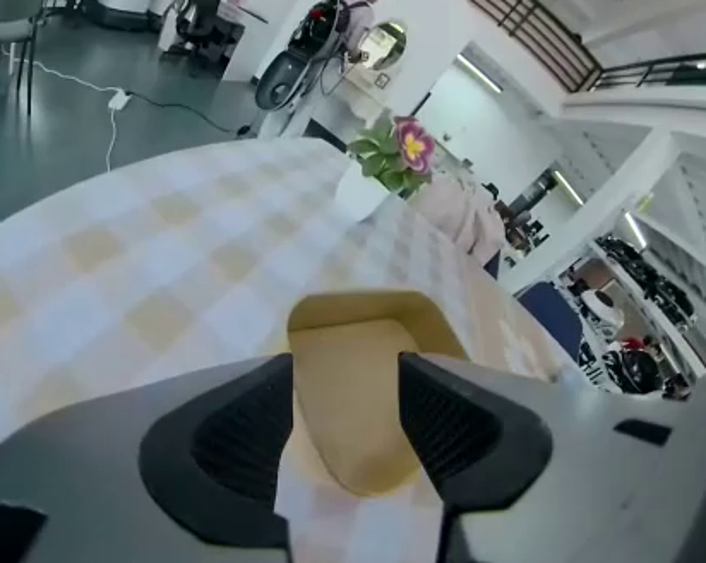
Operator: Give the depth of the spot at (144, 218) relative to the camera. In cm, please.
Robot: About 15.1 cm
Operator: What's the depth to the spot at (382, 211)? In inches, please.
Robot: About 17.1 in
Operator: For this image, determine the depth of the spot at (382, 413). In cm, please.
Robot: About 19.0 cm
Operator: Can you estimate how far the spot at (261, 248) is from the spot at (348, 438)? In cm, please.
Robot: About 15.9 cm
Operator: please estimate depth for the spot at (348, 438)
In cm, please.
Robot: About 16.6 cm
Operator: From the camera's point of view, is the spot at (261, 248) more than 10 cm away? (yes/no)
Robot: Yes
